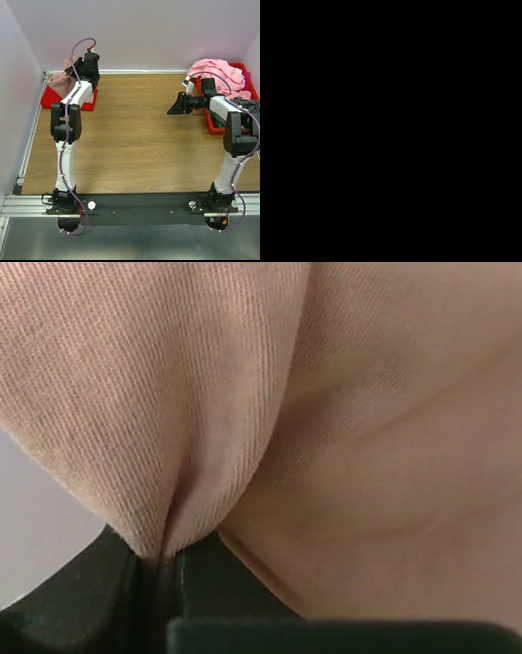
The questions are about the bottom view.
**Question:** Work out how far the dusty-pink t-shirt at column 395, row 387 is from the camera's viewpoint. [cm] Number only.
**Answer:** 15.2

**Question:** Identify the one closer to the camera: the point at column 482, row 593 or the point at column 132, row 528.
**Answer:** point at column 132, row 528

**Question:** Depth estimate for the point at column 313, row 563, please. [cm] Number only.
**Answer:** 16.5

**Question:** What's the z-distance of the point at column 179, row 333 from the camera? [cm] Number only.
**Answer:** 10.7

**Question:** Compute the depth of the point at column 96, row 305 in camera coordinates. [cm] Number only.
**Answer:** 10.1

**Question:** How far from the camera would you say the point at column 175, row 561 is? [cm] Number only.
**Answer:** 9.8

